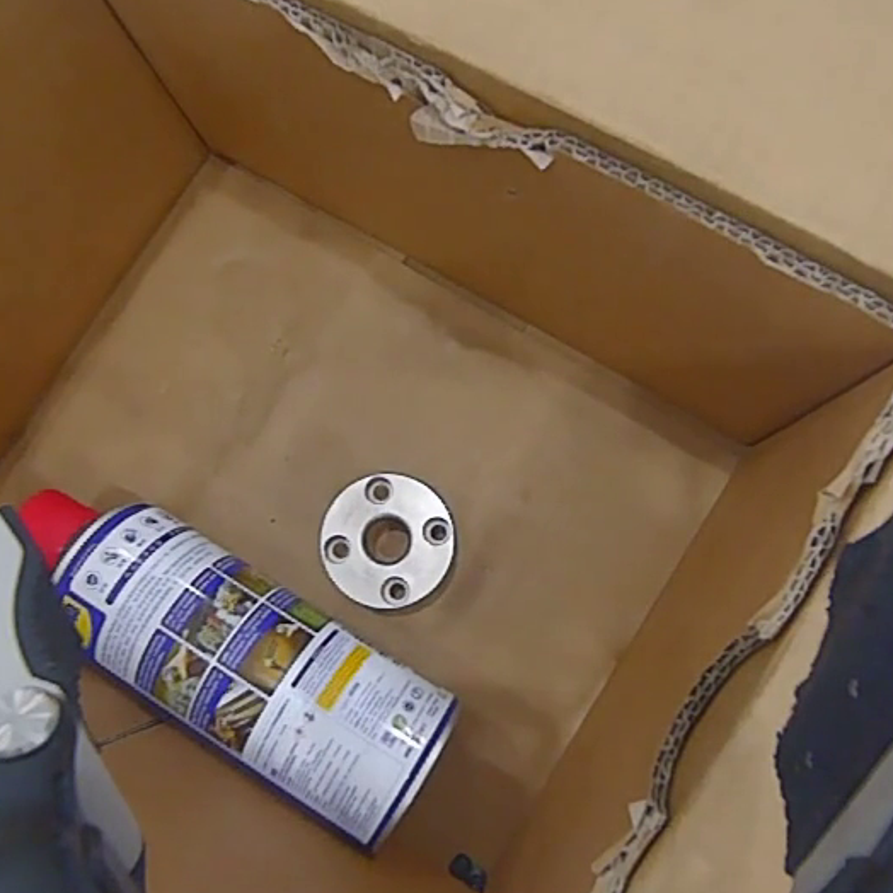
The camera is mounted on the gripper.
Question: Test: the round metal flange at pixel (387, 542) width greater than 3 cm? Reply YES or NO.
Answer: YES

Question: Camera-to-spray can at pixel (213, 643) range?
Answer: Roughly 29.3 cm from the viewpoint.

Question: I'd like the distance from the camera to the box.
Answer: Close to 22.1 cm.

Question: Work out how far the round metal flange at pixel (387, 542) is from the camera's viewpoint.
Answer: About 35.2 cm.

